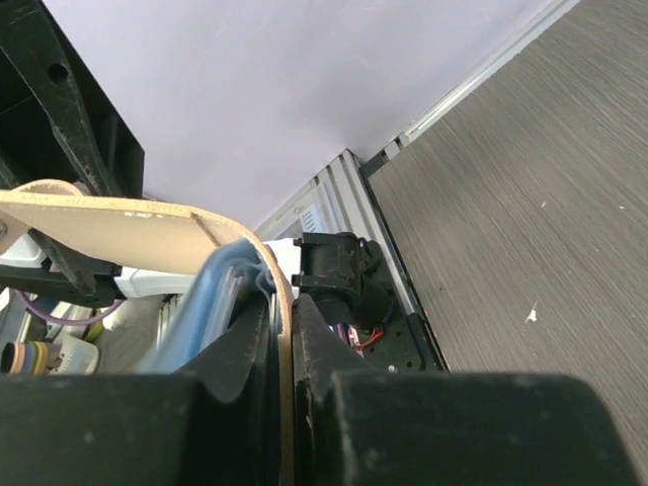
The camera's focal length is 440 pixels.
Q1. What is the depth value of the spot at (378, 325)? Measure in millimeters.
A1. about 528 mm

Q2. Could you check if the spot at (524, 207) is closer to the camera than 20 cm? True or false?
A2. false

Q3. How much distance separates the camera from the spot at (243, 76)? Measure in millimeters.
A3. about 628 mm

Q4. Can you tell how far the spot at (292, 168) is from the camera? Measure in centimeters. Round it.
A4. about 77 cm

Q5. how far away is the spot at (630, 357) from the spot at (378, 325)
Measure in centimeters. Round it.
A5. about 24 cm

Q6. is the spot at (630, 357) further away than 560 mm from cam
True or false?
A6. false

